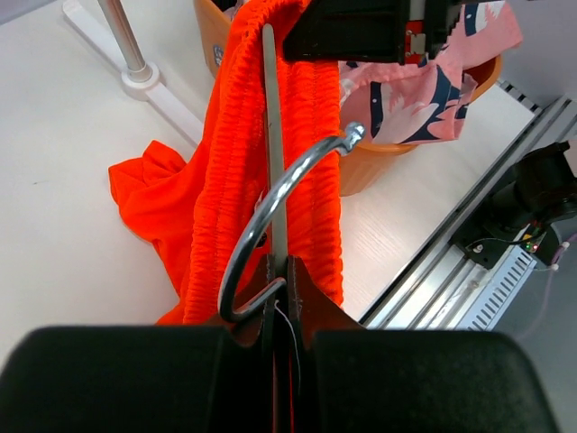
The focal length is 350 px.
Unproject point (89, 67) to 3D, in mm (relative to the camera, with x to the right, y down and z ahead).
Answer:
(-314, -239, 545)

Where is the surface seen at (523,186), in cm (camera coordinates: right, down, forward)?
(29.9, -4.3, 44.5)

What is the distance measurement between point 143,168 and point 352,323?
0.472m

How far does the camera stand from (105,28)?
57.4 cm

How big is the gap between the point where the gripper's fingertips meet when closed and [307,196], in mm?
45

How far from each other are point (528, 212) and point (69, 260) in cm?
60.3

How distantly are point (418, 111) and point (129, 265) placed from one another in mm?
385

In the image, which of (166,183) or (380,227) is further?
(380,227)

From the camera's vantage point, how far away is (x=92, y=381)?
0.101ft

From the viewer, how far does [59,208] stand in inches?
18.12

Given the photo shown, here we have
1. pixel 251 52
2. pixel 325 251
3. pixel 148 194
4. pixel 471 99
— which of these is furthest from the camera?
pixel 148 194

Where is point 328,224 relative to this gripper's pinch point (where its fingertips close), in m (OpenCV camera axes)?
(0.021, -0.017, 0.023)

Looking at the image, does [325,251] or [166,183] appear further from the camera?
[166,183]

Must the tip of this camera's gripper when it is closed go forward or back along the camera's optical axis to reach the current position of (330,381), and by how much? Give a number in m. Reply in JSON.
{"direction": "back", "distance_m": 0.117}

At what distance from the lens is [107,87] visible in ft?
1.759

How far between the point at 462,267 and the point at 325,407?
1.766ft

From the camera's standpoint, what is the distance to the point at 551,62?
0.646 meters

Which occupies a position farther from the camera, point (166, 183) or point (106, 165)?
point (106, 165)

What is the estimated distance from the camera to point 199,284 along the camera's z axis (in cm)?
17.8

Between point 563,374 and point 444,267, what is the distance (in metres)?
0.207

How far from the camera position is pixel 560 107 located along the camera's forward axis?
65.5 cm

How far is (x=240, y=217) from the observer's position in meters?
0.197

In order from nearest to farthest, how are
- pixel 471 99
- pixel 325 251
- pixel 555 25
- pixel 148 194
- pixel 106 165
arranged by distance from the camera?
pixel 325 251, pixel 471 99, pixel 148 194, pixel 106 165, pixel 555 25

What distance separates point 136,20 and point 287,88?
51.4 centimetres

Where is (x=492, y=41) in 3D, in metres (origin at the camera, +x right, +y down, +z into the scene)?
(0.247, -0.217, 0.423)

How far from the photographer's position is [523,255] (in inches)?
20.77

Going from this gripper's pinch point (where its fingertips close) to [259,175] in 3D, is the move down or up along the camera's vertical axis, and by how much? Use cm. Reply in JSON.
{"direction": "up", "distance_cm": 4.5}
